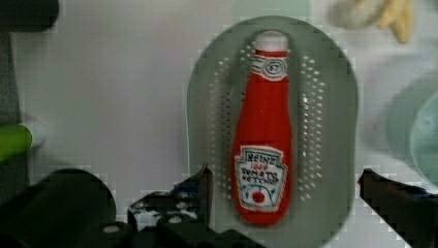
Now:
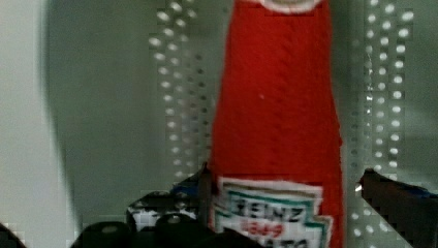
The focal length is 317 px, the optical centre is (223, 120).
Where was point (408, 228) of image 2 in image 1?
on the gripper
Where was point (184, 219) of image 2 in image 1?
on the gripper
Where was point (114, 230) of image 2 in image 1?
on the gripper
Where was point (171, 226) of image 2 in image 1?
on the gripper
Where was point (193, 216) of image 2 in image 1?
on the gripper
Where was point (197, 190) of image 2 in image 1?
on the gripper
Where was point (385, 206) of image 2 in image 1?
on the gripper
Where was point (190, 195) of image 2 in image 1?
on the gripper
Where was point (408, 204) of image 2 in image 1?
on the gripper
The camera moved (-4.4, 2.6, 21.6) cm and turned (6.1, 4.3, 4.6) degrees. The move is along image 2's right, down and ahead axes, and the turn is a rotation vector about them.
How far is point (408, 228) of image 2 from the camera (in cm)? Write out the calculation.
Same point in image 1: it moves with the camera, so can't triangulate
Depth ≈ 13.2 cm
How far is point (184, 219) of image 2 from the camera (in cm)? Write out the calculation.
Same point in image 1: it moves with the camera, so can't triangulate
Depth ≈ 9.9 cm
